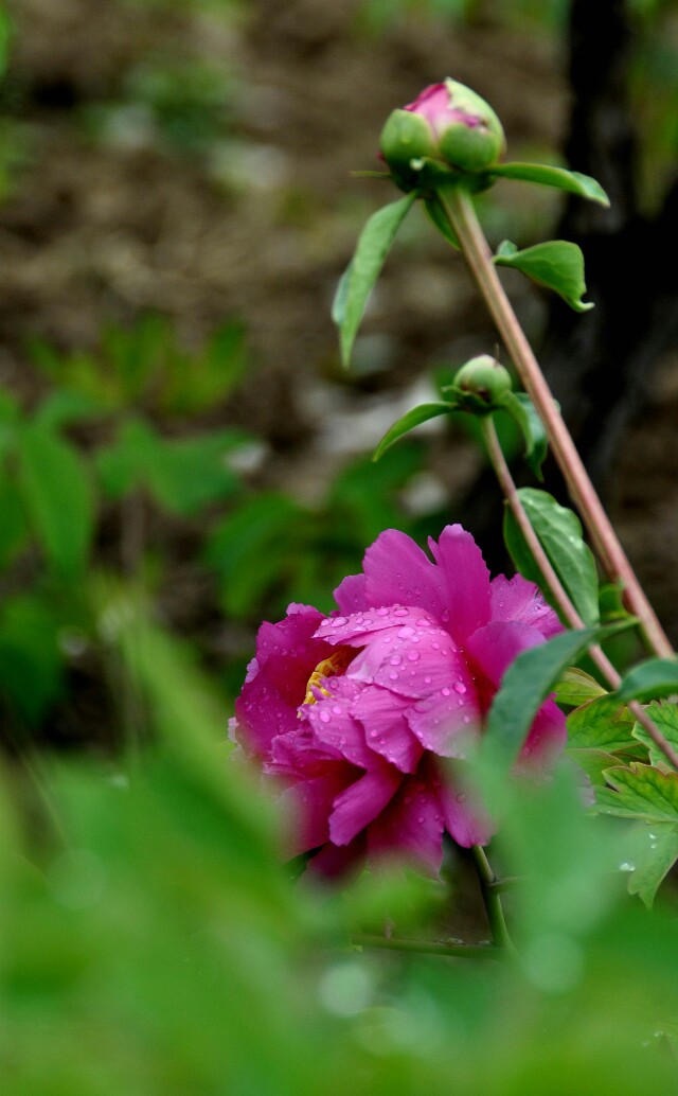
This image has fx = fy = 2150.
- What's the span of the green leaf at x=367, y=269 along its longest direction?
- 6.7 cm
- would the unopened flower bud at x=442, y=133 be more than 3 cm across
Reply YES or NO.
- YES
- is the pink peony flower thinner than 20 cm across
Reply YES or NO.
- YES
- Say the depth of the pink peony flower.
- 73.8 cm
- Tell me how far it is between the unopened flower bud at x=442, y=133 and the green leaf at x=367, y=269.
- 5.6 cm
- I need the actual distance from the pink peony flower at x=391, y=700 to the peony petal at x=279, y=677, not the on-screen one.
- 6.9 cm
